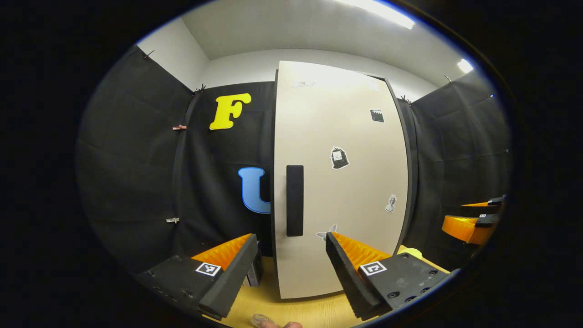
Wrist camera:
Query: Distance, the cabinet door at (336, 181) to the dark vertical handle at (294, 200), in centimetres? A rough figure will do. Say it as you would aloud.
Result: eleven centimetres
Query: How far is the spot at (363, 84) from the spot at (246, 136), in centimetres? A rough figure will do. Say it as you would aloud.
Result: seventy-one centimetres
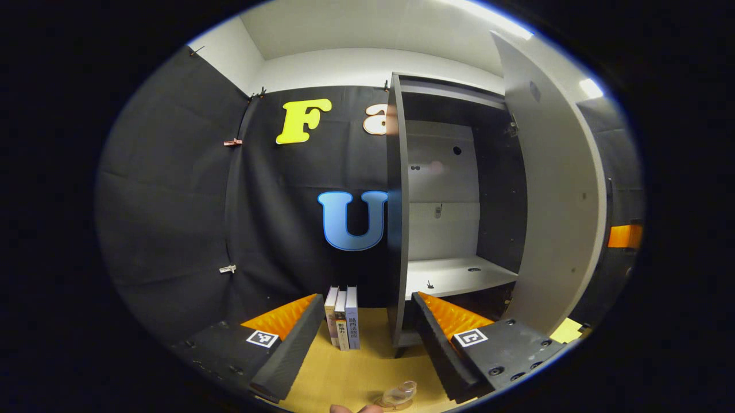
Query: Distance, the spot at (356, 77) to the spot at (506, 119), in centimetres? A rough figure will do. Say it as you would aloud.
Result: ninety-three centimetres
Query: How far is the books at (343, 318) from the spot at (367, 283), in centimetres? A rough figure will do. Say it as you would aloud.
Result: forty centimetres
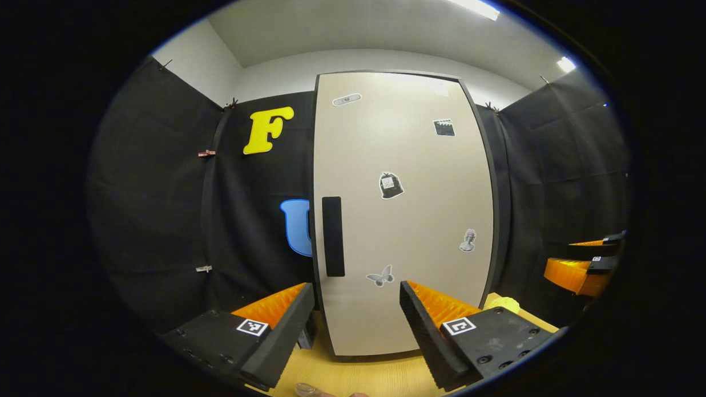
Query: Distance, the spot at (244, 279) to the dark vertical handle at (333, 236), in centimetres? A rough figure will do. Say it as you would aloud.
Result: eighty-two centimetres
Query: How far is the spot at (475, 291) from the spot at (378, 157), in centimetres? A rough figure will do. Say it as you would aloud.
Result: thirty-nine centimetres
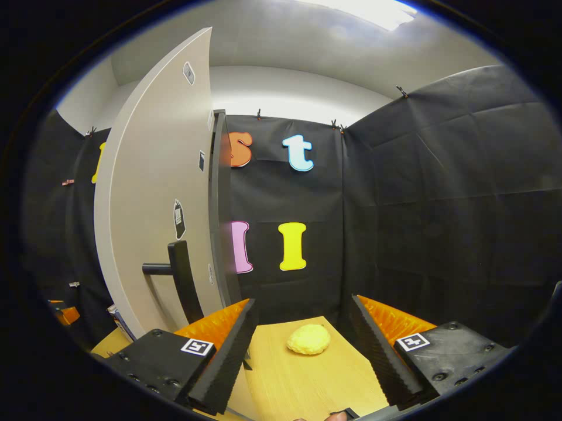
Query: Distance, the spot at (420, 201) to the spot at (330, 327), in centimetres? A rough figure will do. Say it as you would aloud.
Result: seventy-one centimetres
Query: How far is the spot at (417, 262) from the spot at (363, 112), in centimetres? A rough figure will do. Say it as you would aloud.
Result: one hundred thirty-six centimetres
